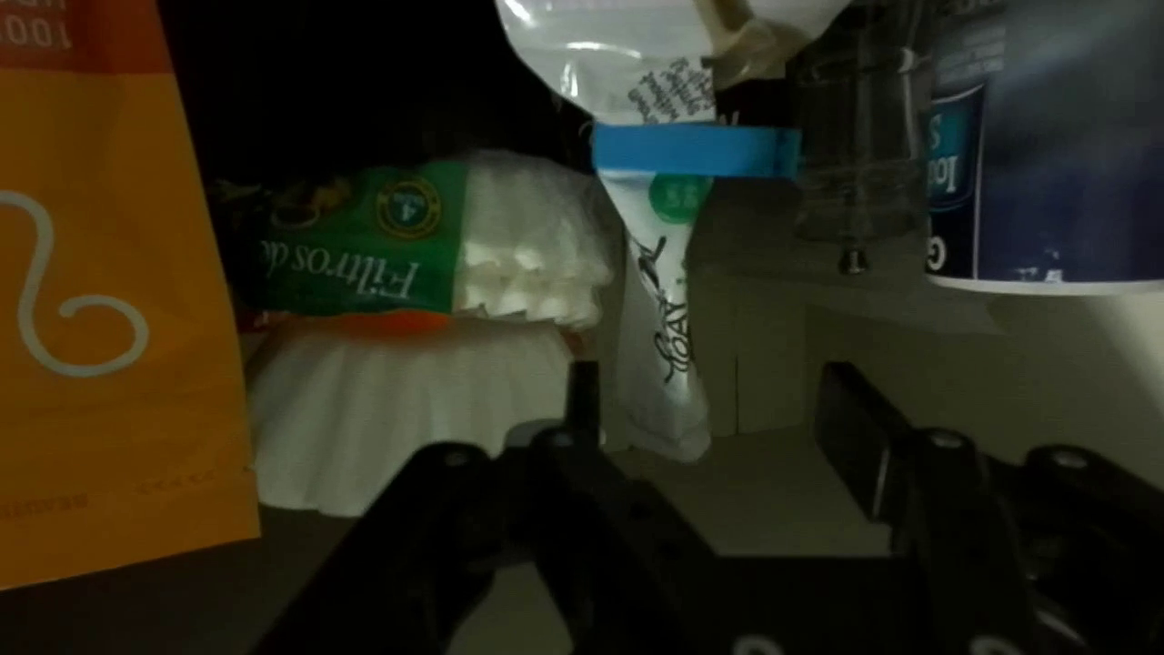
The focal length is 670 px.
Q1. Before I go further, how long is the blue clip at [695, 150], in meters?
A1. Looks like 0.063 meters.

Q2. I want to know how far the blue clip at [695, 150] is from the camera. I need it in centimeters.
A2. Depth: 19.5 centimeters.

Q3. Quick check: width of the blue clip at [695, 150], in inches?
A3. I'd estimate 0.6 inches.

